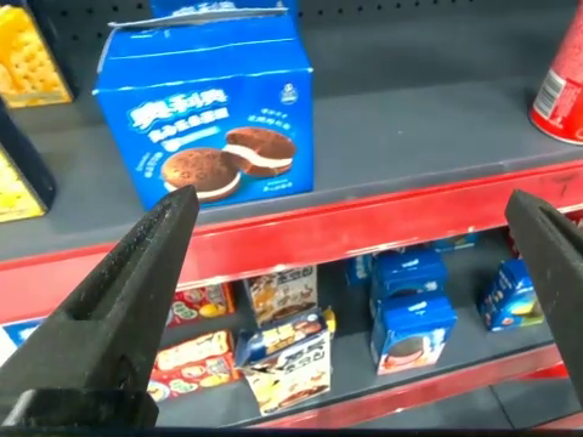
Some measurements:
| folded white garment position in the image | No folded white garment visible |
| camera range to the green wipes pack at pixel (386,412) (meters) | Not in view |
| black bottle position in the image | Not in frame |
